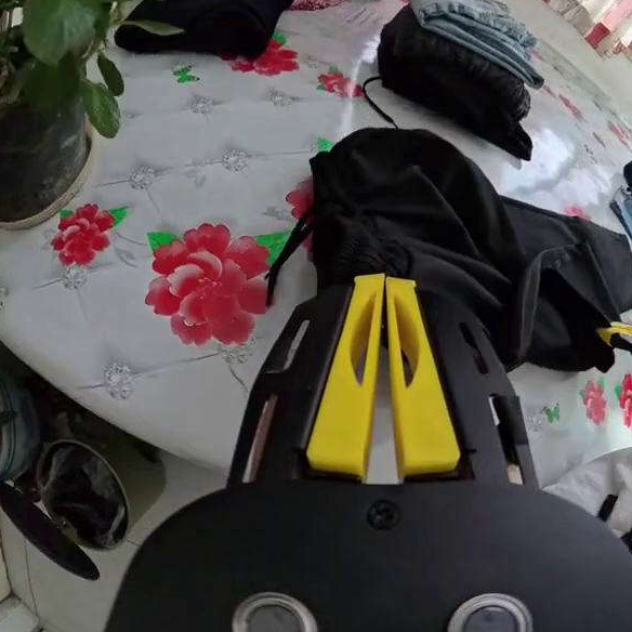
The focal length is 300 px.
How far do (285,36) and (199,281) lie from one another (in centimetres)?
57.2

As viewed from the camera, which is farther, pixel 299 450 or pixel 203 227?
pixel 203 227

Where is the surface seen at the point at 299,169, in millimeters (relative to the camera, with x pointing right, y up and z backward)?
(-30, 200, -394)

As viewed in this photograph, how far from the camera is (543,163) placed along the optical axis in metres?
0.561

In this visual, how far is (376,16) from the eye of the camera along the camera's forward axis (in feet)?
1.988

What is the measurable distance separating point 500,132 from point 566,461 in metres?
0.654

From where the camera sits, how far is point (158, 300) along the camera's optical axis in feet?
1.029

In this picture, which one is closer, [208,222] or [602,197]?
[208,222]

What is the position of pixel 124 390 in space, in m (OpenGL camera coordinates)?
(-0.198, -0.078, -0.283)

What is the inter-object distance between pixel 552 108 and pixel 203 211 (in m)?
1.230

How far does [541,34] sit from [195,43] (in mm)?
1995

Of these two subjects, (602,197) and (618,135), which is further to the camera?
(618,135)

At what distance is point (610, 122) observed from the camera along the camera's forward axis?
0.944m

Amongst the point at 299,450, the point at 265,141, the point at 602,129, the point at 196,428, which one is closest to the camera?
the point at 299,450

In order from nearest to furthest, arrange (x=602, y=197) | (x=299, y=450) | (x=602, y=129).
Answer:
(x=299, y=450) → (x=602, y=197) → (x=602, y=129)

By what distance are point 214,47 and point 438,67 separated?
42.2cm

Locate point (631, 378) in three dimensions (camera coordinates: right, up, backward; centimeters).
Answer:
(68.6, -17.2, -42.8)

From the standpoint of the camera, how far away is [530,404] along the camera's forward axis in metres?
0.364

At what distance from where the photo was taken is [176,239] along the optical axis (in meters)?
0.339

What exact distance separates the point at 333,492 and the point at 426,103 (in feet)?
2.127

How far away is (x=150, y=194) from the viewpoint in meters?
0.346

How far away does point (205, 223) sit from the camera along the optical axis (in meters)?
0.350

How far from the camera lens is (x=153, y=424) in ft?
0.930
